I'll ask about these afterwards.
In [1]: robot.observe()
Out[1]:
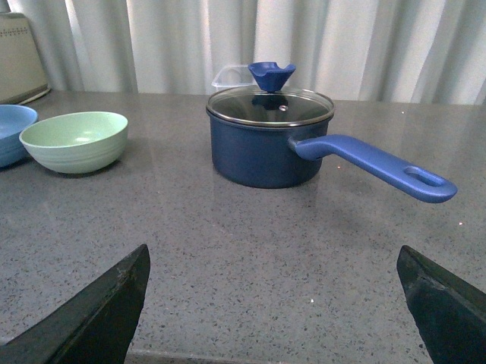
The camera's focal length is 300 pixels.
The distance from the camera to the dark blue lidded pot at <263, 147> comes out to 36 cm.
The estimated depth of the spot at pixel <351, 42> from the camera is 70 cm.
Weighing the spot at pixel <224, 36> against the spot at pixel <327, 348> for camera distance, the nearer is the spot at pixel <327, 348>.
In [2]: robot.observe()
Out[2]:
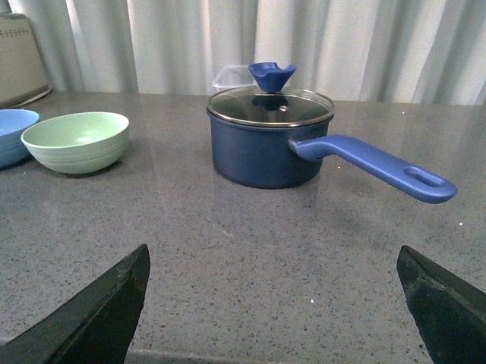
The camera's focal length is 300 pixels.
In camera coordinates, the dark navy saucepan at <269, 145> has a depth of 36 cm.
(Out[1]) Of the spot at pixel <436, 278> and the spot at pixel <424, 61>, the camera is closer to the spot at pixel <436, 278>.
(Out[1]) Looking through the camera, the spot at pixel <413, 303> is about 9 cm away.
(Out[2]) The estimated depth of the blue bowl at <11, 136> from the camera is 41 cm.
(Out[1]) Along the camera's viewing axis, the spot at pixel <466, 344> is 7 cm out.
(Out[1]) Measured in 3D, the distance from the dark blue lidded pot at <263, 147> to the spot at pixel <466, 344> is 30 cm.
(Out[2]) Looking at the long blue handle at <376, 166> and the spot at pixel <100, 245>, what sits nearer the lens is the long blue handle at <376, 166>.
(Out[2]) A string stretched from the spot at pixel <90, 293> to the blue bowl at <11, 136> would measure 44 cm.
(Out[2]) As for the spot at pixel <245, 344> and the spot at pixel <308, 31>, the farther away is the spot at pixel <308, 31>.
